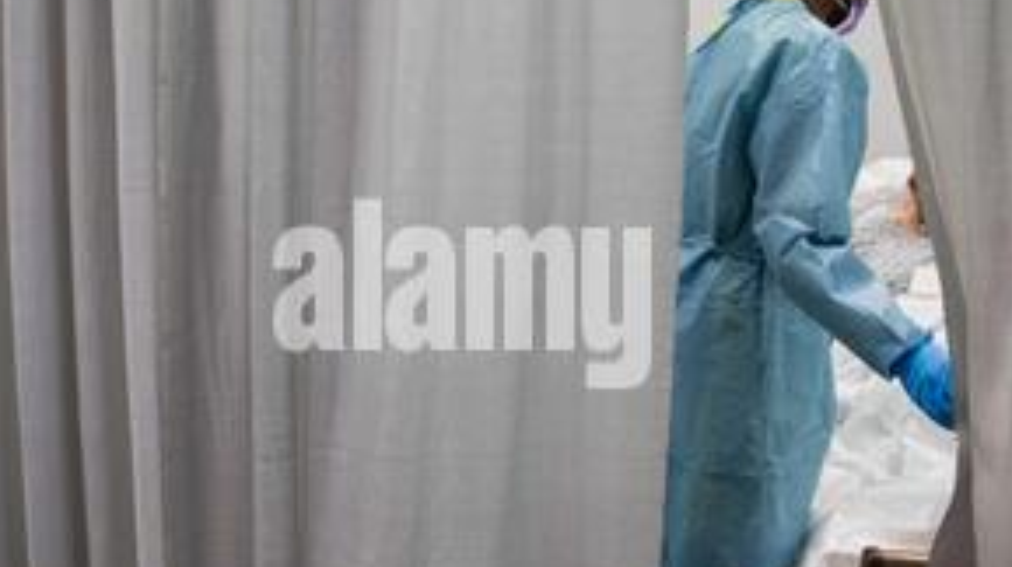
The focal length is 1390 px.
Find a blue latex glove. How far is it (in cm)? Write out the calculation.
Pixel: (929, 379)
Edges: (915, 348), (950, 428)
Span in the image = √((950 - 915)² + (428 - 348)²) = 87 px
True span ≈ 15.5 cm
Distance = focal length · true span / span in the image = 1390 · 15.5 / 87 = 247.6 cm
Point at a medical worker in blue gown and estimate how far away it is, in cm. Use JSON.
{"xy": [765, 327], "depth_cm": 270.6}
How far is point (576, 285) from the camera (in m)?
1.82
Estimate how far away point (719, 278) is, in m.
2.71
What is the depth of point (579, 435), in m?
1.86
